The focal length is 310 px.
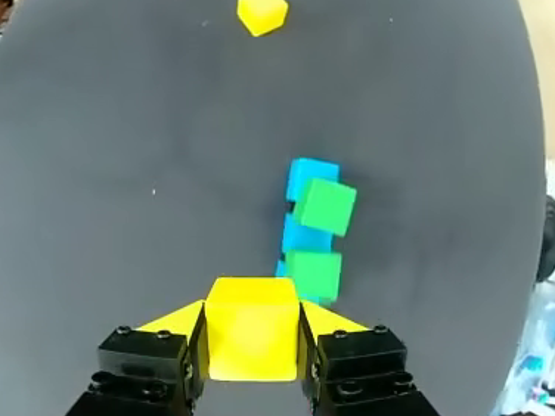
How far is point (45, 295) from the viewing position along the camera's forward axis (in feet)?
0.690

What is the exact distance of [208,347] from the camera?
9.3 centimetres

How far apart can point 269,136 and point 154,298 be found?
0.522 feet

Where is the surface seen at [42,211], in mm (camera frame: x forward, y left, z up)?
(210, 199, -6)

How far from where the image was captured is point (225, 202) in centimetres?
23.7

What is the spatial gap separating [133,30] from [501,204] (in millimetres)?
413

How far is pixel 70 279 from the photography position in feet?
0.706

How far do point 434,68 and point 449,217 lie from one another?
153mm

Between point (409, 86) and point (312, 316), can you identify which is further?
point (409, 86)

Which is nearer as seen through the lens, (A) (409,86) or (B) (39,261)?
(B) (39,261)

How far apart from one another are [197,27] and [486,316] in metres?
0.422

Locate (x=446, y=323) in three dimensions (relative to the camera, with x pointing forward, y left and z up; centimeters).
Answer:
(27.3, -17.5, -12.1)

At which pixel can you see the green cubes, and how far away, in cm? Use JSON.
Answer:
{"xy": [316, 275], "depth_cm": 18.7}

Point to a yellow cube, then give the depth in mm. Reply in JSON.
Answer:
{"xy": [253, 329], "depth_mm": 93}

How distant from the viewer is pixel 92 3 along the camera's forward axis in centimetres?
21.4

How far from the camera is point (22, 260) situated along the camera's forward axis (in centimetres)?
20.6

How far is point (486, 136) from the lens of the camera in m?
0.281

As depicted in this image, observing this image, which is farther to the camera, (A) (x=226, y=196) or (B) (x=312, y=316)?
(A) (x=226, y=196)

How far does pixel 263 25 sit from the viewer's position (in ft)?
0.747
